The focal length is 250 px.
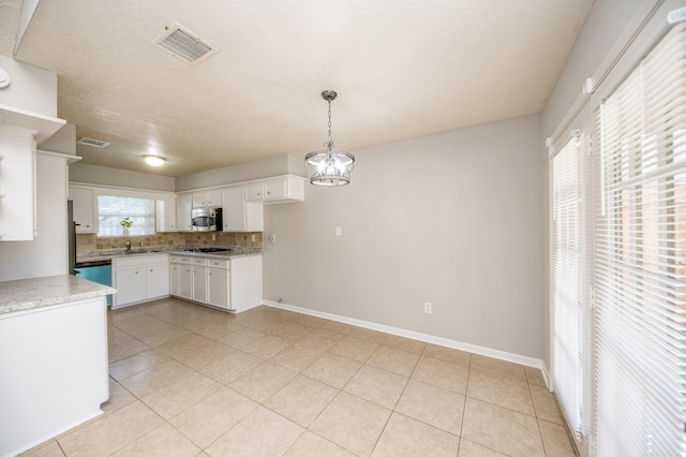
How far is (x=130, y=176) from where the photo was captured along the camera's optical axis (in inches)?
196

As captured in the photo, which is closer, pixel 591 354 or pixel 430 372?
pixel 591 354

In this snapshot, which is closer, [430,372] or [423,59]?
[423,59]

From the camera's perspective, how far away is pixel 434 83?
2010 millimetres

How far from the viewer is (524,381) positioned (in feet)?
7.56

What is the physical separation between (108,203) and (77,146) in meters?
1.63

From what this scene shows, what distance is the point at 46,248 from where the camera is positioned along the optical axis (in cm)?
243

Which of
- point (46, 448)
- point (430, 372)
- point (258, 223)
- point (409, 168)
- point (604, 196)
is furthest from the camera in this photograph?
point (258, 223)

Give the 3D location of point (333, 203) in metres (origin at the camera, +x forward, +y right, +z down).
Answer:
(3.84, -0.14, -0.39)

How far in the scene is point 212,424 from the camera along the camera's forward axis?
182 cm

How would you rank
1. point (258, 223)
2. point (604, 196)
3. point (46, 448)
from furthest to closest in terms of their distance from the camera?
point (258, 223) > point (46, 448) > point (604, 196)

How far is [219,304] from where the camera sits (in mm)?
4219

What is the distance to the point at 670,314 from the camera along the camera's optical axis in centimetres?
78

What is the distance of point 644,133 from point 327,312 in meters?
3.68

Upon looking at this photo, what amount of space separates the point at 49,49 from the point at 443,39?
2532mm

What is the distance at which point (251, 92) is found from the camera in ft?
7.06

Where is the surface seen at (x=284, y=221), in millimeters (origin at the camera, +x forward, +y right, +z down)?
(4363, -1025, -122)

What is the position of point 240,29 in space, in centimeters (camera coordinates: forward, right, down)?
(146, -60, -117)

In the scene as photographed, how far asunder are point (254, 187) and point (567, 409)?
4.45 meters

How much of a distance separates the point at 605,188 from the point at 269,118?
8.90ft

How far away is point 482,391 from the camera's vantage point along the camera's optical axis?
2.18 meters

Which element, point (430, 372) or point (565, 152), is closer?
point (565, 152)

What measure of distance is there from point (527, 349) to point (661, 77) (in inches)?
103
